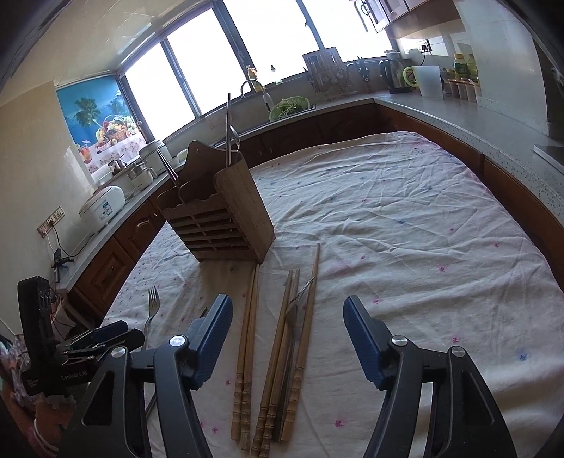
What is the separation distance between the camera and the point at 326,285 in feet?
0.776

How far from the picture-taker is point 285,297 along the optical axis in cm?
24.3

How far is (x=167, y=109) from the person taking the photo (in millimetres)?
1734

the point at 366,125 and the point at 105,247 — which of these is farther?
the point at 366,125

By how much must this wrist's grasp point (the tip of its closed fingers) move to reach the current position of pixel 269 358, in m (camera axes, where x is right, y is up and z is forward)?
(-0.018, -0.079, 0.062)

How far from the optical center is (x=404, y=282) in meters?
0.198

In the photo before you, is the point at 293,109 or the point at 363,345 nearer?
the point at 363,345

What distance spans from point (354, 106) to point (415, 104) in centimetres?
49.4

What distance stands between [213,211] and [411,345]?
0.261 m

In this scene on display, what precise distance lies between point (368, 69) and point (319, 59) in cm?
34.8

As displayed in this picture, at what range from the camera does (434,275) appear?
0.610 feet

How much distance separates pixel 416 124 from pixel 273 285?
0.704 m

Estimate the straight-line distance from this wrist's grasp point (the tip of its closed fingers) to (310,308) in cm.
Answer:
10.0

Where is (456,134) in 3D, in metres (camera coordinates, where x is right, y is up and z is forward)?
(0.393, 0.250, 0.340)

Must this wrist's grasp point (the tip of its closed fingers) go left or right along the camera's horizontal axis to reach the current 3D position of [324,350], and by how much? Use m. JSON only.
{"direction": "right", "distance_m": 0.033}

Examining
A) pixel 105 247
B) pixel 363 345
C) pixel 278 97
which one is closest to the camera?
pixel 363 345

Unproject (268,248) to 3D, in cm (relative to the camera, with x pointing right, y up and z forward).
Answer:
(-2.7, -1.0, 32.6)

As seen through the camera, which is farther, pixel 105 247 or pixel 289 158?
pixel 105 247

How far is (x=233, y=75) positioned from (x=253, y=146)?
3.308 feet

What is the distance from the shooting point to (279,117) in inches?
52.06

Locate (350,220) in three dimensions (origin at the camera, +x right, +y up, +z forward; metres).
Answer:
(0.093, 0.030, 0.305)

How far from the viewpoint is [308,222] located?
34.0 cm

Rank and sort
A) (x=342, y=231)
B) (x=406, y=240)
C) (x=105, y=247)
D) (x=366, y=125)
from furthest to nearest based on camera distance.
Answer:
(x=366, y=125) → (x=105, y=247) → (x=342, y=231) → (x=406, y=240)

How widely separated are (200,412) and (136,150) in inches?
95.64

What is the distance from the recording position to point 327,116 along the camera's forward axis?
1.078 m

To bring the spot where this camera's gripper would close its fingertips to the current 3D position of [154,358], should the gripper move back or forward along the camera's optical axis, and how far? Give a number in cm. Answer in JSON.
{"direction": "back", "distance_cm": 6.9}

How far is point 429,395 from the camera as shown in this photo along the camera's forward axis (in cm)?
10.7
